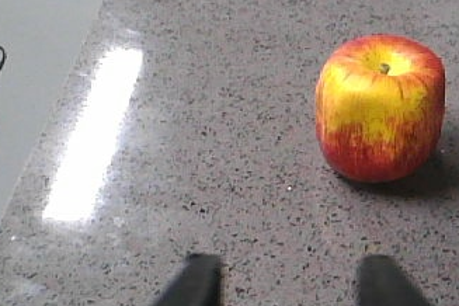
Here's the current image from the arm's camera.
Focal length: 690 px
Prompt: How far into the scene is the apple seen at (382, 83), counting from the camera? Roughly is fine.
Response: 33 centimeters

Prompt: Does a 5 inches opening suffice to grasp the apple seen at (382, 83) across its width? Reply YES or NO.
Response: YES

